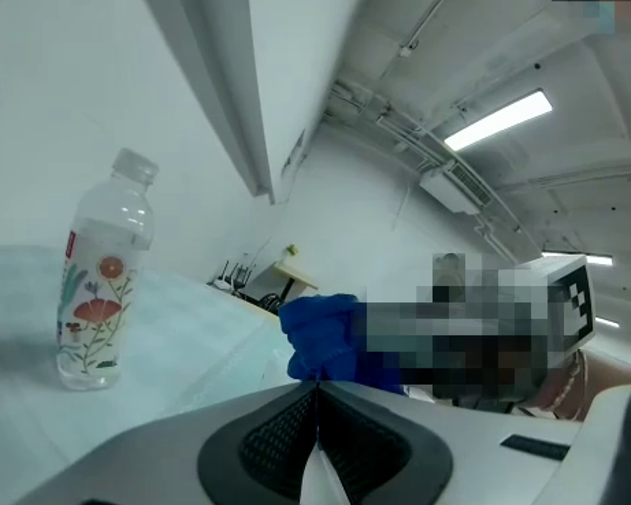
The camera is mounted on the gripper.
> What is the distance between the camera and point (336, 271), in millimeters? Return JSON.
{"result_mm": 2999}
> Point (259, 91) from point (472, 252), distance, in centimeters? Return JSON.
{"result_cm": 421.9}
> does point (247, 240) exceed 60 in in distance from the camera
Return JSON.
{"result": true}
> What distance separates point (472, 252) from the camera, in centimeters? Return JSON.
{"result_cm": 341.0}
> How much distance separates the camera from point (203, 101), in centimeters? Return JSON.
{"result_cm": 65.1}
